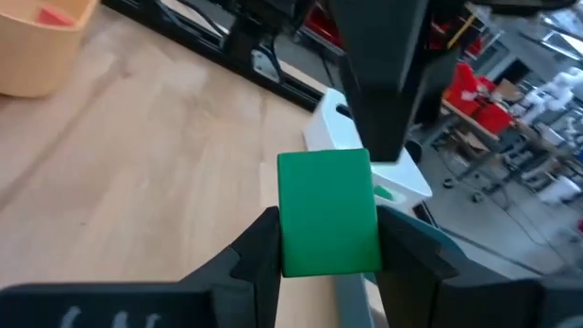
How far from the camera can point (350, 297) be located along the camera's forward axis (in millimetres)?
261

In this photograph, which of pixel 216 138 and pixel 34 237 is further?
pixel 216 138

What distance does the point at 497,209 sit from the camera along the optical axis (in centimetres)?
384.3

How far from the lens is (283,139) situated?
1.457 ft

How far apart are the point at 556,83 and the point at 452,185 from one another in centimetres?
136.0

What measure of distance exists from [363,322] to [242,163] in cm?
20.7

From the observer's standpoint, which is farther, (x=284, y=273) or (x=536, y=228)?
(x=536, y=228)

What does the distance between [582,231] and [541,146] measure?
1.371 metres

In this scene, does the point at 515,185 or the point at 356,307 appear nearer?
the point at 356,307

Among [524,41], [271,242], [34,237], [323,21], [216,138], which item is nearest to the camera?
[271,242]

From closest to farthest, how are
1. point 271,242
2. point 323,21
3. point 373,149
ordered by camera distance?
point 271,242 < point 373,149 < point 323,21

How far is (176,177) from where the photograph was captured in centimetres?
28.6

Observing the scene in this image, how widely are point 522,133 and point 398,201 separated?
3.506 m

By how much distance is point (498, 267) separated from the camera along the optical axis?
269.9cm

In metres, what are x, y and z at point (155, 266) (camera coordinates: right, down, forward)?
(-0.099, 0.074, 0.218)

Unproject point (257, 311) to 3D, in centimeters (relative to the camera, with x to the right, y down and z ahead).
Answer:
(-0.8, 3.2, 6.6)

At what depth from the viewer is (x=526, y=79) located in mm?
4189

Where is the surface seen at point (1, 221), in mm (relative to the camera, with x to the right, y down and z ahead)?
(-179, 36, 186)

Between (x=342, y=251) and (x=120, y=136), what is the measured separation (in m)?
0.268

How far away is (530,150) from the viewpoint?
3.486 m

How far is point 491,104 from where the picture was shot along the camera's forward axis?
2692mm

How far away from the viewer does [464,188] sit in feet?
12.089

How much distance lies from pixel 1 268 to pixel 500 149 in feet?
12.296
